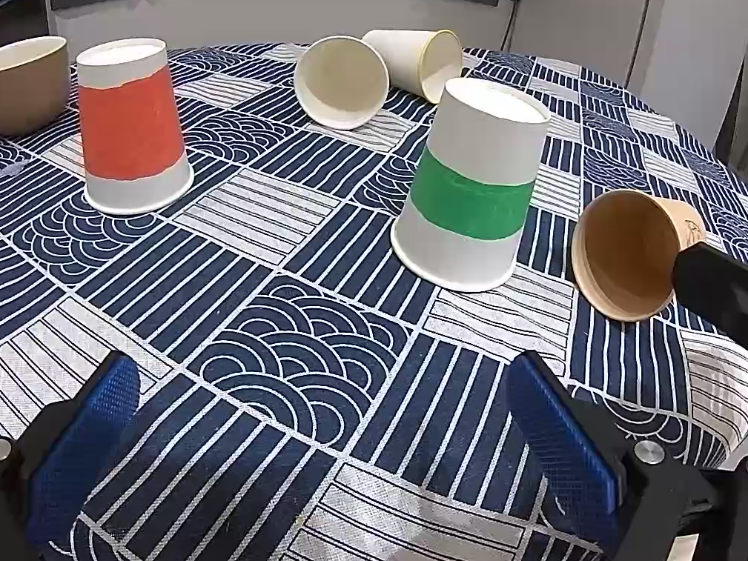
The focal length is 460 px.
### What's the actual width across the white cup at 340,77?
To grasp the white cup at 340,77, the gripper must open about 73 millimetres.

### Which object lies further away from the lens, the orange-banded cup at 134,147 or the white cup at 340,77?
Of the two, the orange-banded cup at 134,147 and the white cup at 340,77, the farther is the white cup.

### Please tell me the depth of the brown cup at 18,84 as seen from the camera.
In camera coordinates, the brown cup at 18,84 has a depth of 293 millimetres.

